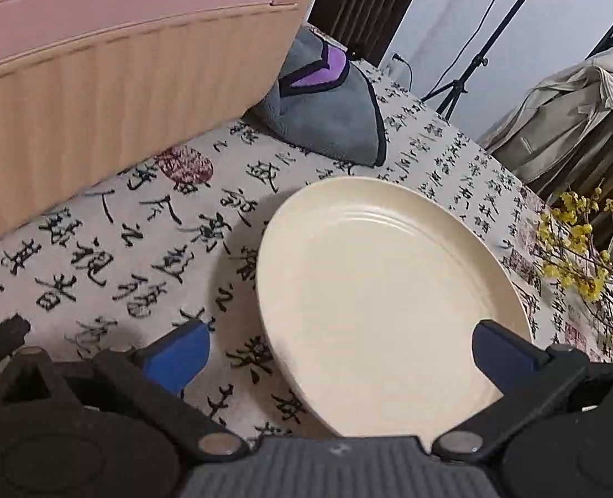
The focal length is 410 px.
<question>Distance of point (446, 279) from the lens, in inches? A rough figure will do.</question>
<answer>12 inches</answer>
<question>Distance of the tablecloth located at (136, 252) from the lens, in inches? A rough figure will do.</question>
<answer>9 inches</answer>
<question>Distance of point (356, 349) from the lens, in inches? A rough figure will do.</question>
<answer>9 inches</answer>
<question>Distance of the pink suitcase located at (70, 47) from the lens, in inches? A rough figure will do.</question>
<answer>5 inches</answer>
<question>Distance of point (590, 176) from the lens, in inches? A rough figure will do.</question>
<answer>37 inches</answer>
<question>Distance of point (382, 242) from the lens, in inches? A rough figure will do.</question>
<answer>12 inches</answer>
